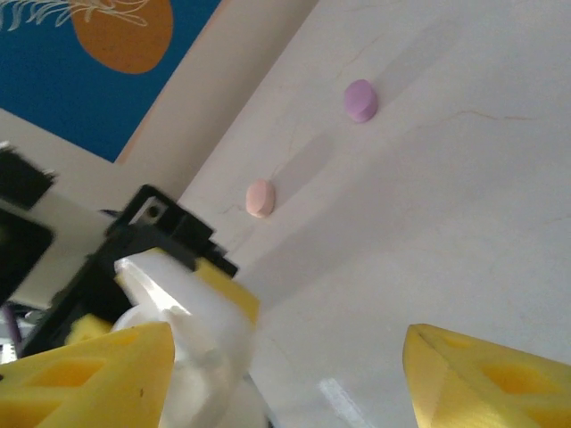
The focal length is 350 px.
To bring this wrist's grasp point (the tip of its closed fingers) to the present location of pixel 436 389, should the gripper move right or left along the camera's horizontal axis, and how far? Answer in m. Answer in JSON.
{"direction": "right", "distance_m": 0.032}

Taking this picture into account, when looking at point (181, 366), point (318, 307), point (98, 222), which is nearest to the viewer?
point (181, 366)

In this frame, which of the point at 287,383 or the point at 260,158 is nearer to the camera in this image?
the point at 287,383

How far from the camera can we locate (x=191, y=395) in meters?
0.096

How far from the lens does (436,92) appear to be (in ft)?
1.402

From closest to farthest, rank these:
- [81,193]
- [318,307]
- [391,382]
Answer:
[391,382]
[318,307]
[81,193]

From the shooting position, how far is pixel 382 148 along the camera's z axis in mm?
446

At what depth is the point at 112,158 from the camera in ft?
2.152

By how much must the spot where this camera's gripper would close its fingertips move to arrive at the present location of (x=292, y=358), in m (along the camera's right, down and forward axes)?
(0.009, 0.137, 0.320)

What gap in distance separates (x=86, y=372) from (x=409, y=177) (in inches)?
15.39

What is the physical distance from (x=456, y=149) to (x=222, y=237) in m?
0.373

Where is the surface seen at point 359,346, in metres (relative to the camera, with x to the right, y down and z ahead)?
(0.081, 0.140, 0.369)

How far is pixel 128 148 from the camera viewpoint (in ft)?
2.178

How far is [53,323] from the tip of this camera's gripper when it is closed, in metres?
0.110

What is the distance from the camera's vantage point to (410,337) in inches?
3.53

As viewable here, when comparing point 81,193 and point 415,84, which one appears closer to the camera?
point 415,84

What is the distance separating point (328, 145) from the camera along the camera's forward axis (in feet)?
1.662

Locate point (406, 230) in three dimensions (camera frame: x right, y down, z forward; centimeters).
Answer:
(13.5, 1.8, 38.6)

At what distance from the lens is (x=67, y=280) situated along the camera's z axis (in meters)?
0.159

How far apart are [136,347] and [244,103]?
28.69 inches

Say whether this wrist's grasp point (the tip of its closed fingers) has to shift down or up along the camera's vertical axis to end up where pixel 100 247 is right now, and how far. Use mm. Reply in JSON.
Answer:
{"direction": "up", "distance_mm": 18}

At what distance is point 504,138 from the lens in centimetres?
35.6

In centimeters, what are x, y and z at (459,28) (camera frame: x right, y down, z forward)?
(22.3, -23.5, 44.1)

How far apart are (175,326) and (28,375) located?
0.125 ft

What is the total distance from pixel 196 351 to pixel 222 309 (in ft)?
0.041

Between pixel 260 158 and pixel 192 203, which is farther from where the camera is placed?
pixel 192 203

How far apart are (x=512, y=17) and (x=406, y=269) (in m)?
0.318
